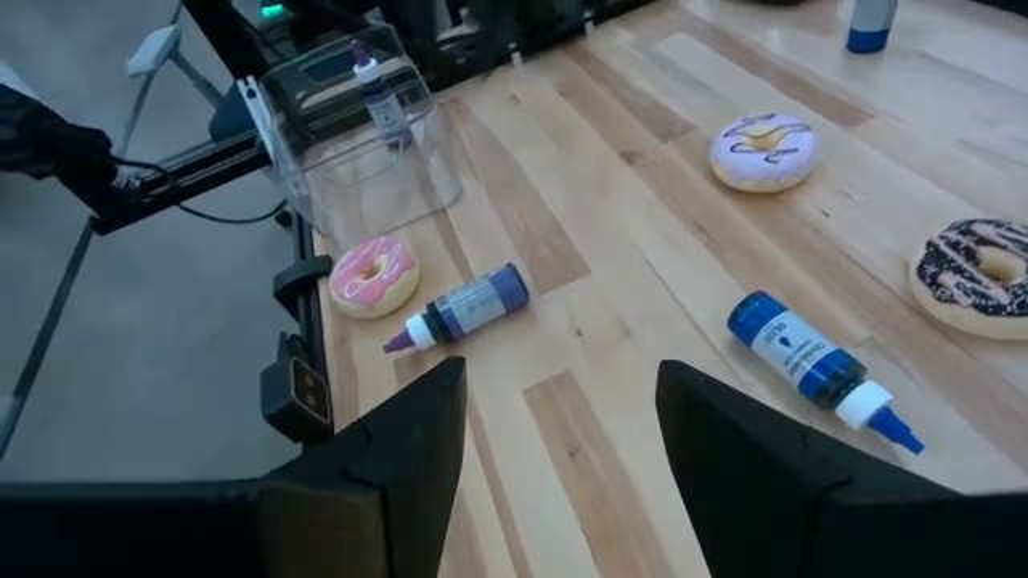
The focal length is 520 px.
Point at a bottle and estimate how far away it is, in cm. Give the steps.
Location: (808, 360)
Opposite edges: (812, 400), (847, 354)
Size in pixels = sqrt((847 - 812)**2 + (400 - 354)**2) = 58 px
Real size ~ 3.3 cm
Distance from the camera = focal length * real size / size in pixels = 520 * 3.3 / 58 = 29.6 cm
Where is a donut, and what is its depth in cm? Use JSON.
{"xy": [969, 265], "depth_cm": 31.5}
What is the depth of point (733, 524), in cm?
7.6
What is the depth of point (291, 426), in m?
0.361
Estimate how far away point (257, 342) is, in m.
1.813
